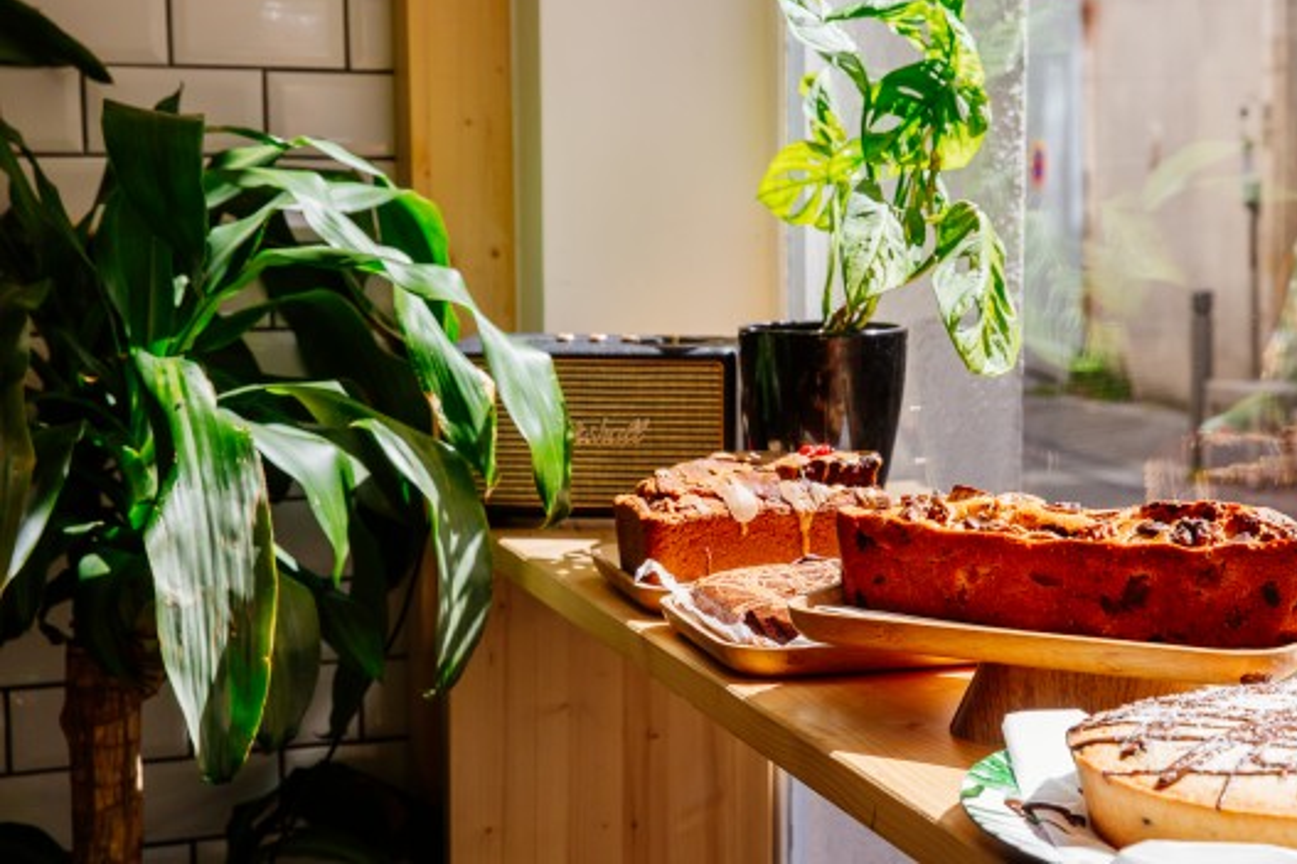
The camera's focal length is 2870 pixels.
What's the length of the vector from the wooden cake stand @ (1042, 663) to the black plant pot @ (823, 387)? about 0.54m
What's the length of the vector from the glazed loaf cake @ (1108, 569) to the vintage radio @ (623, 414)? about 0.74m
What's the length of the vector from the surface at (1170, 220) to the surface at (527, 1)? about 0.78m
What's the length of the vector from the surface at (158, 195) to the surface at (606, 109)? about 0.59m
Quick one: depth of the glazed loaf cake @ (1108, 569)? about 1.68m
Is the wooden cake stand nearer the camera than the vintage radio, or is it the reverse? the wooden cake stand
